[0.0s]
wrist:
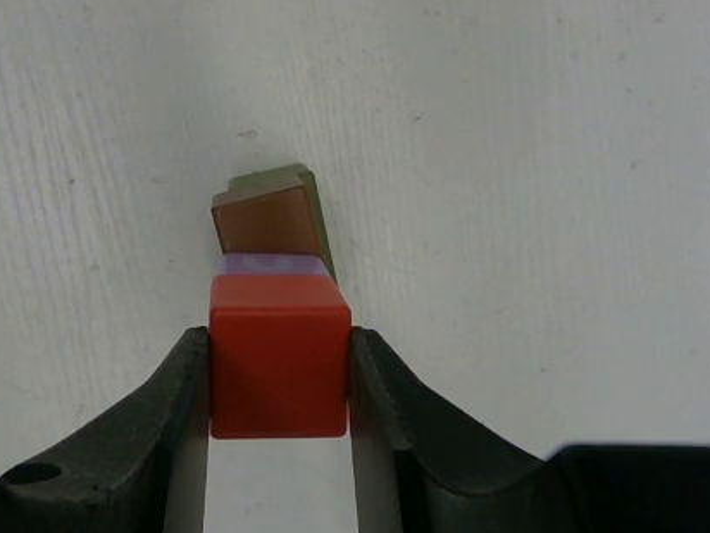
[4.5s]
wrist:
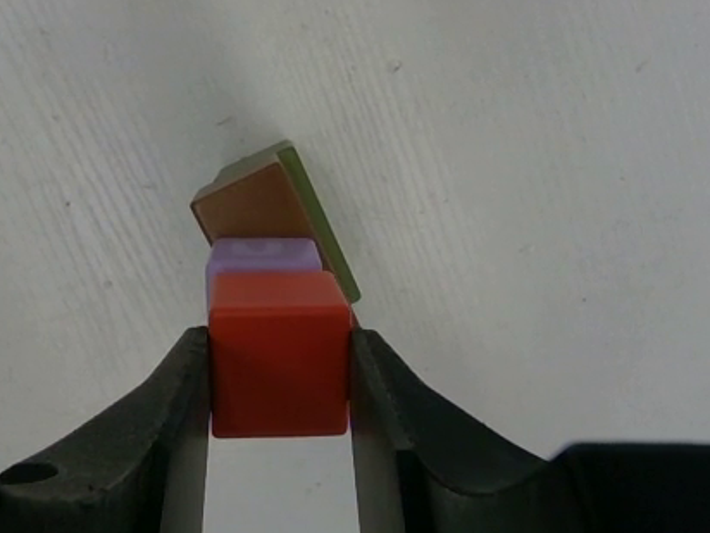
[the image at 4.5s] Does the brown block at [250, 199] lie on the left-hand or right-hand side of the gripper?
left
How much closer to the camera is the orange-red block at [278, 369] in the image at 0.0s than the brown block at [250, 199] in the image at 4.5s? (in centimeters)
5.9 cm
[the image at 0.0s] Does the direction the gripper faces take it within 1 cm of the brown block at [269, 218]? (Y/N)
N
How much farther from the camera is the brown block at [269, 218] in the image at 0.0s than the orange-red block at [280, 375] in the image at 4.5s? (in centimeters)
5.9 cm
